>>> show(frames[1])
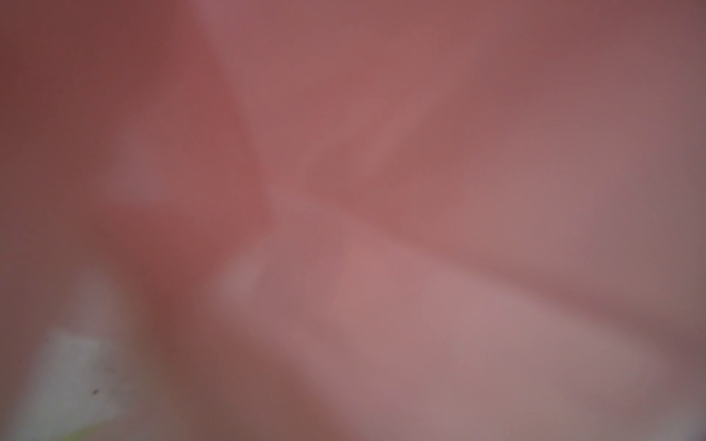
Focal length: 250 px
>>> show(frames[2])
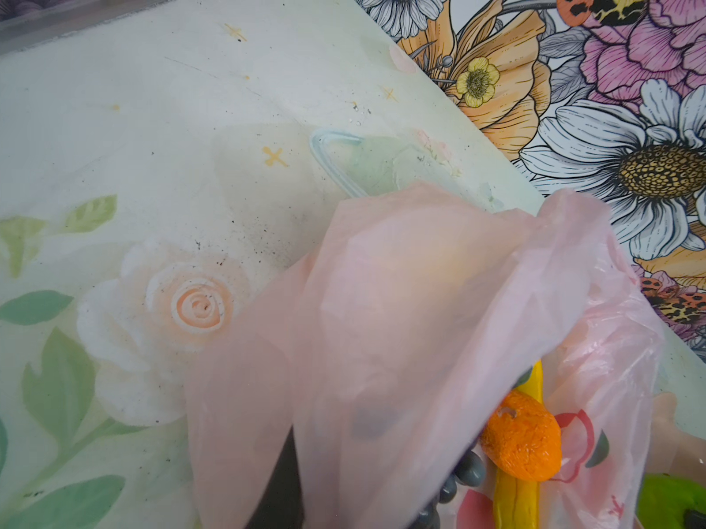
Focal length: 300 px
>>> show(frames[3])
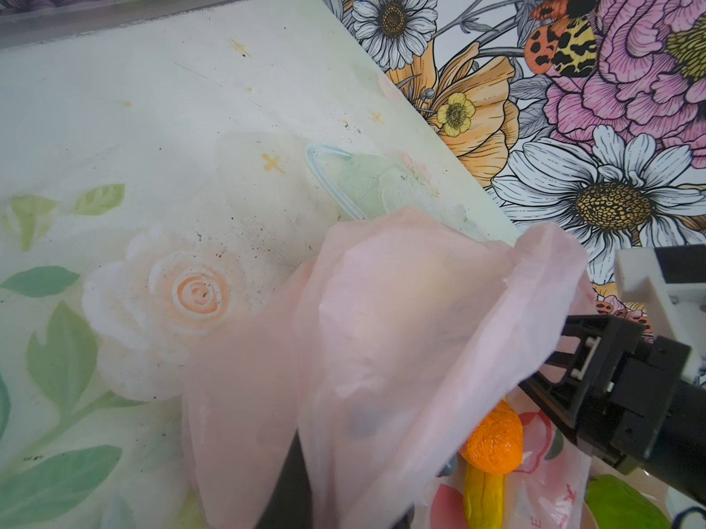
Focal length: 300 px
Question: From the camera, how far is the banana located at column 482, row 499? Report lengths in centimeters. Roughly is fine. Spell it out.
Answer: twenty-three centimetres

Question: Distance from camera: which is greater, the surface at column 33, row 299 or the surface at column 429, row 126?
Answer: the surface at column 429, row 126

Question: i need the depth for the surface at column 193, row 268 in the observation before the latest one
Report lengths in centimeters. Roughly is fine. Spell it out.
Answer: eighteen centimetres

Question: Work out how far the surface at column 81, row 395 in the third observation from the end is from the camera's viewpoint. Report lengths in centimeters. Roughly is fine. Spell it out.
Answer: seven centimetres

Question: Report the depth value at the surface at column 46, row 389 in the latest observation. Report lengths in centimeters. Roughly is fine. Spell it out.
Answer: thirteen centimetres

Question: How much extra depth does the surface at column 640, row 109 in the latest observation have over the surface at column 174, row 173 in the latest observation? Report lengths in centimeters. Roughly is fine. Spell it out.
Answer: twenty-three centimetres

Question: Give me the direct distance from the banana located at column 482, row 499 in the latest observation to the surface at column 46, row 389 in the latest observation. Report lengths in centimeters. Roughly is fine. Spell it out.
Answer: twenty-eight centimetres

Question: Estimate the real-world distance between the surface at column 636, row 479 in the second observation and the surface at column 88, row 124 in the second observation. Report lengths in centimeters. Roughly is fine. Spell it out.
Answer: forty-three centimetres

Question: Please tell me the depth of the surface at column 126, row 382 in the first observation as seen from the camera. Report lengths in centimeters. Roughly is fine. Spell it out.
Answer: eight centimetres

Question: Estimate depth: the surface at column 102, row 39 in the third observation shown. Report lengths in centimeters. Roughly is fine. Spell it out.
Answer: twenty-one centimetres

